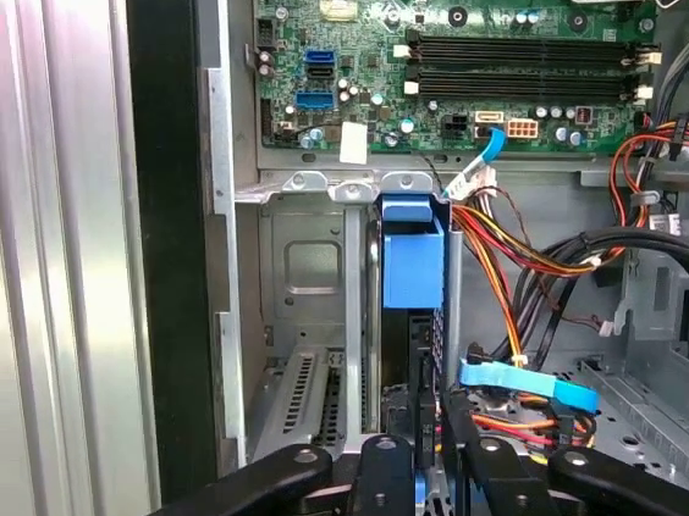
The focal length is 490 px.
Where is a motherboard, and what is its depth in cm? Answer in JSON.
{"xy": [428, 40], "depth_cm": 29.0}
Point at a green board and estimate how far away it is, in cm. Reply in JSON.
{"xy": [354, 28], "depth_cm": 29.2}
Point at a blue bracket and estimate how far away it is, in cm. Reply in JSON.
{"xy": [588, 400], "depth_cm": 18.6}
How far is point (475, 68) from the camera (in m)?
0.297
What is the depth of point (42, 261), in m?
0.315
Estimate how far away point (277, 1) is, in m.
0.287
